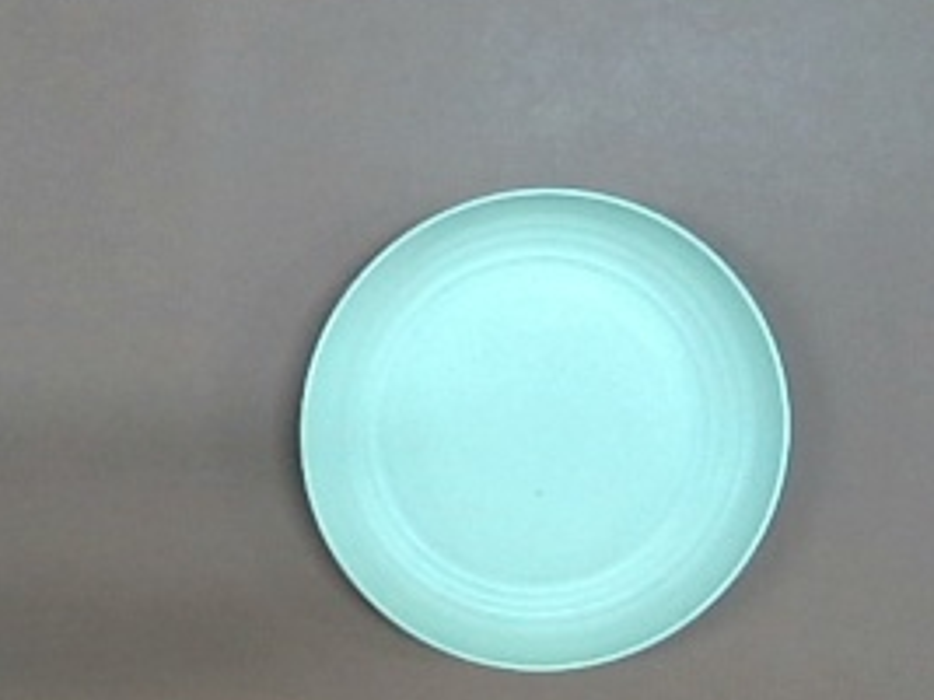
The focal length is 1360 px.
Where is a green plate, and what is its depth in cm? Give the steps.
Location: (543, 428)
Opposite edges: (299, 430), (792, 430)
Apparent size = 792 - 299 = 493 px
Physical size ≈ 22.6 cm
Depth = focal length · physical size / apparent size = 1360 · 22.6 / 493 = 62.3 cm
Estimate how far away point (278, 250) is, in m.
0.64
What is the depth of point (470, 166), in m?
0.62
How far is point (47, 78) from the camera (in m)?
0.63
